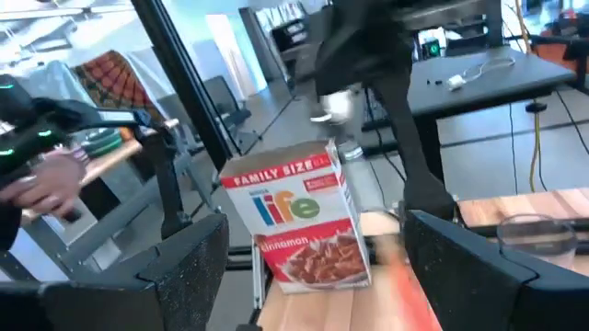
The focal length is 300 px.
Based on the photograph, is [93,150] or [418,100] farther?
[93,150]

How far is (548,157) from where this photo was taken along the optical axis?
1925 mm

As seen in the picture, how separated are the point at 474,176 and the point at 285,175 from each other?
1.949 metres

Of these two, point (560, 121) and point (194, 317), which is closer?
point (194, 317)

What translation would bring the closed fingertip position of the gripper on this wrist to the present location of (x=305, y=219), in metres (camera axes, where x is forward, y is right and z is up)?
(0.431, 0.015, -0.075)

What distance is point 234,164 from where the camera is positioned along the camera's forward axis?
21.46 inches

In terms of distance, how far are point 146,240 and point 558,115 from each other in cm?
349.0

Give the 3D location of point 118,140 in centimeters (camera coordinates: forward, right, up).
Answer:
(226.7, -131.3, 20.6)

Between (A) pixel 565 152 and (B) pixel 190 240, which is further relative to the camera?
(A) pixel 565 152

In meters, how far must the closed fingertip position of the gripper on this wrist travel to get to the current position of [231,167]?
0.443

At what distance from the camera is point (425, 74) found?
3.948 ft

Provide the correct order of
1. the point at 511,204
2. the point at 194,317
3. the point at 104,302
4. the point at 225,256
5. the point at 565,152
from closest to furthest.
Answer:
1. the point at 104,302
2. the point at 194,317
3. the point at 225,256
4. the point at 511,204
5. the point at 565,152

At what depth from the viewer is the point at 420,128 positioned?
37.16 inches

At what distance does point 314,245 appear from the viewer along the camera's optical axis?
57.1 centimetres

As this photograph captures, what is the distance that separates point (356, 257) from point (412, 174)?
189 mm

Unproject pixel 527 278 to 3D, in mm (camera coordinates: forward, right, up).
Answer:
(60, 48, -23)

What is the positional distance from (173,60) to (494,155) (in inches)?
90.30

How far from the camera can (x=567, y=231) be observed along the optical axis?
54.4 cm

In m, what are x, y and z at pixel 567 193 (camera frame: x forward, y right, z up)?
(0.629, 0.585, -0.056)

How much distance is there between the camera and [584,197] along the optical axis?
604mm

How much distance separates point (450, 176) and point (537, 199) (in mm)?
1555

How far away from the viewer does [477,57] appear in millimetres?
1180

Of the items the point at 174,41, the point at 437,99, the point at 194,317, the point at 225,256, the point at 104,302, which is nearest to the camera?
the point at 104,302

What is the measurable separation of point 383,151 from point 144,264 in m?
1.000

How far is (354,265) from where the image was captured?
581 mm

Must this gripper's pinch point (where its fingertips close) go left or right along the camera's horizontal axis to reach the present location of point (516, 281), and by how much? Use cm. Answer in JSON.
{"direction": "right", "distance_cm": 3.6}

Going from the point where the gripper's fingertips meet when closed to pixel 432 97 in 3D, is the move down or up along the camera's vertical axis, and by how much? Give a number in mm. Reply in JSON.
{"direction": "up", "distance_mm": 249}
